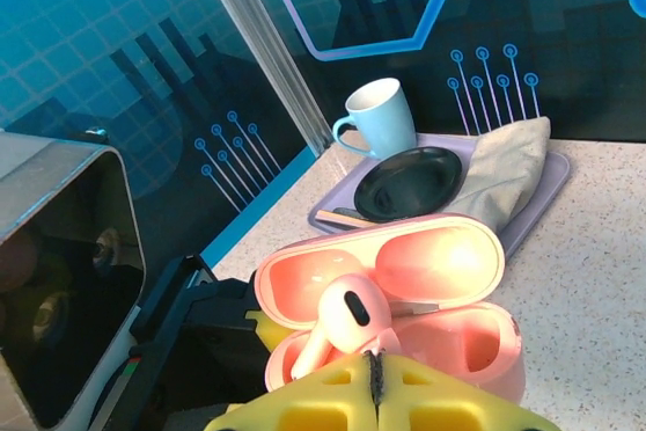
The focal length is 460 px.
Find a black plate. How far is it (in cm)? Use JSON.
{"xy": [410, 184], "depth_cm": 61.0}
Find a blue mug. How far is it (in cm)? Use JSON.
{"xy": [379, 114], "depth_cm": 61.9}
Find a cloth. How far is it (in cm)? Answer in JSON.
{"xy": [507, 160], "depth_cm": 52.7}
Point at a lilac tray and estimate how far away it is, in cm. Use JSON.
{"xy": [557, 169], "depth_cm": 52.4}
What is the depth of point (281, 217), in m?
0.710
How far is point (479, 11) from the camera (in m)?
0.523
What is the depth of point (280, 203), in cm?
74.0
